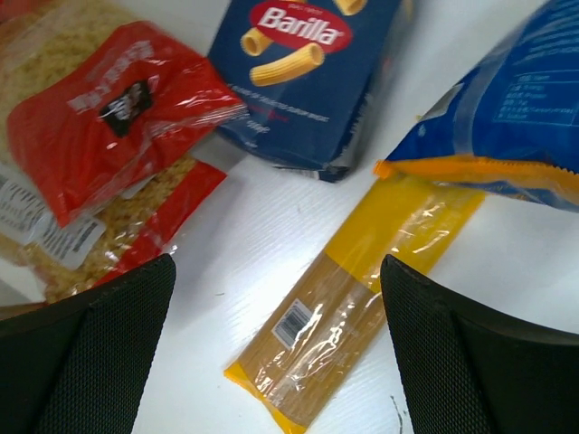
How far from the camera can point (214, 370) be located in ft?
1.140

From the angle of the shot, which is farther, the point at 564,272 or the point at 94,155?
the point at 564,272

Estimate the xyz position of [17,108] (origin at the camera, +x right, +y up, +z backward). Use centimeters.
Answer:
(-18.5, 7.7, -24.0)

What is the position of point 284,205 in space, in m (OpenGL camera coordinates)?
(-0.005, 0.014, -0.347)

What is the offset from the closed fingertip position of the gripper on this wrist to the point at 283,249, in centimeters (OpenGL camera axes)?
(0.0, -1.1, -19.3)

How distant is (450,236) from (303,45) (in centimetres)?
19.3

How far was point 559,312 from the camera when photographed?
274 mm

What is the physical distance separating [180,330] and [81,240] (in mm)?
148

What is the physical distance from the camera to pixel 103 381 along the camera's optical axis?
0.303ft

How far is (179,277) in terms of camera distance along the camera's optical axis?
1.213 ft

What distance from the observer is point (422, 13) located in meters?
0.331

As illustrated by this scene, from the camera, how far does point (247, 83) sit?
29.2cm

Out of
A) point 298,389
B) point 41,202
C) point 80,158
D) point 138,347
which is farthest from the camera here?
point 298,389

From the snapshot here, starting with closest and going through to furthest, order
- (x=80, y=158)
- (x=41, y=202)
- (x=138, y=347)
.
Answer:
(x=138, y=347) → (x=80, y=158) → (x=41, y=202)

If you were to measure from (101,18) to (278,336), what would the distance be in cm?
29.1

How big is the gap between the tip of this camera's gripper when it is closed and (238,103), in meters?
0.165

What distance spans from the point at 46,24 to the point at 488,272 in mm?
403

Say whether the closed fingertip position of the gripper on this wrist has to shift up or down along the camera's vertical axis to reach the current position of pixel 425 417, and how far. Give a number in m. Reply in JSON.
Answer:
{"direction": "down", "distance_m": 0.038}

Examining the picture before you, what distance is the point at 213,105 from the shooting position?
0.892 ft

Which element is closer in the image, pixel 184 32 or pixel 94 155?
pixel 94 155

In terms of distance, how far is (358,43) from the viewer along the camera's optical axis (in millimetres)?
270

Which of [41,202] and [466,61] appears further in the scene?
[466,61]

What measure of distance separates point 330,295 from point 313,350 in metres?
0.049

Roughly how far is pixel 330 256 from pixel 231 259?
10.7 centimetres

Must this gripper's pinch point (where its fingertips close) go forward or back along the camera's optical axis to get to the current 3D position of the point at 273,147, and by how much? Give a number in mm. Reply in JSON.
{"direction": "forward", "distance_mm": 136}

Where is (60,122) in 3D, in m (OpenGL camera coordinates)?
(-0.152, 0.065, -0.233)

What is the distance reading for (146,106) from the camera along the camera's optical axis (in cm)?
26.5
